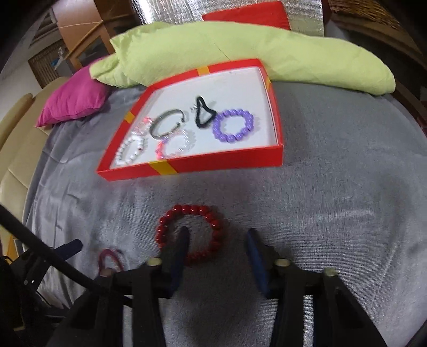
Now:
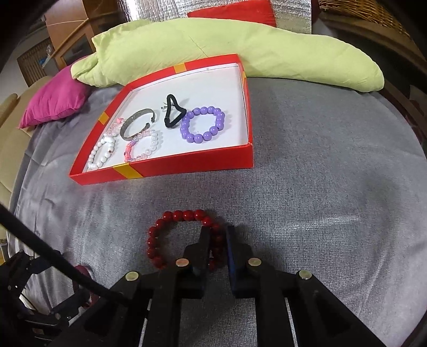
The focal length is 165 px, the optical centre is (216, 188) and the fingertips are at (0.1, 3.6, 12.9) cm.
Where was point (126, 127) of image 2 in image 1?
[154, 127]
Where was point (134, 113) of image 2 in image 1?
[162, 113]
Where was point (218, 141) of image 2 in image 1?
[250, 141]
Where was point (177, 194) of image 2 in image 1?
[213, 189]
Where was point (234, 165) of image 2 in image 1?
[265, 163]
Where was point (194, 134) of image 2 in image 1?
[227, 135]
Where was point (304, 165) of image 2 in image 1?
[325, 164]
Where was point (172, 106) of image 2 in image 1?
[201, 107]
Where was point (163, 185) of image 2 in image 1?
[199, 181]
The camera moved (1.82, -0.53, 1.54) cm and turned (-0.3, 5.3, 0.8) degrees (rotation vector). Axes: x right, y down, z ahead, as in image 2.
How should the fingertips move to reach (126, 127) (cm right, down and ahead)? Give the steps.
Match in image 1: (154, 127)
Lens distortion: too large to triangulate
Depth: about 22.5 cm
Right of the camera: about -14.6 cm
Down from the camera: about -9.8 cm
Offset = (right, down, depth) - fingertips = (-14.6, -9.8, 22.5) - (0.1, 3.6, 12.9) = (-14.7, -13.4, 9.6) cm
Between the fingers? no
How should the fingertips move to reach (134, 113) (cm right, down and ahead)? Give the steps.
Match in image 1: (162, 113)
Lens distortion: too large to triangulate
Depth: about 24.8 cm
Right of the camera: about -14.7 cm
Down from the camera: about -13.5 cm
Offset = (right, down, depth) - fingertips = (-14.7, -13.5, 24.8) - (0.1, 3.6, 12.9) = (-14.8, -17.1, 11.9) cm
Between the fingers? no
